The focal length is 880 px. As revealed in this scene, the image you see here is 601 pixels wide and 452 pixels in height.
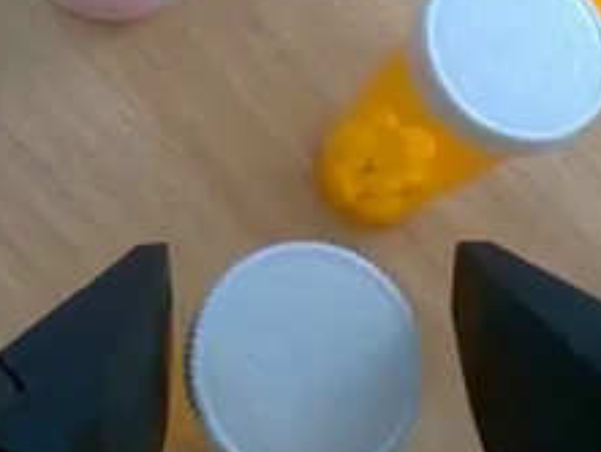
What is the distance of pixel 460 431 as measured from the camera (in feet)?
0.555

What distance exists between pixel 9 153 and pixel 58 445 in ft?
0.338

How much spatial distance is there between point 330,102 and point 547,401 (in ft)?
0.326

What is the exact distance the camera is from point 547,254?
0.179m

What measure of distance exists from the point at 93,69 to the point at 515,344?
10.2 cm

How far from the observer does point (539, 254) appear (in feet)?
0.586

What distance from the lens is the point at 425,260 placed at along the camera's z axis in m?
0.172

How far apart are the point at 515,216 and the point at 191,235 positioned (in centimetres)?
6.5

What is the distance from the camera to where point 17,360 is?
74mm

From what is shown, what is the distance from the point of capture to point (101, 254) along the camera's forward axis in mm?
155

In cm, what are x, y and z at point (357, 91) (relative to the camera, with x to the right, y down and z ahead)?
(1.1, -2.7, 17.6)

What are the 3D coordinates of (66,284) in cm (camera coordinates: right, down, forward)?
(-4.1, 1.0, 15.3)

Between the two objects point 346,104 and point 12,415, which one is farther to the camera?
point 346,104

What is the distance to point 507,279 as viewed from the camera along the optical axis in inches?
3.78

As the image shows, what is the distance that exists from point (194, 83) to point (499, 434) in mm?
95

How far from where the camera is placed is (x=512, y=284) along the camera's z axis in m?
0.094

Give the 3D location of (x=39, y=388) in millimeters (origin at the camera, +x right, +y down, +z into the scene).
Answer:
(-20, 13, 69)

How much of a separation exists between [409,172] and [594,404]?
0.241 feet

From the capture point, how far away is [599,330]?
0.274 ft
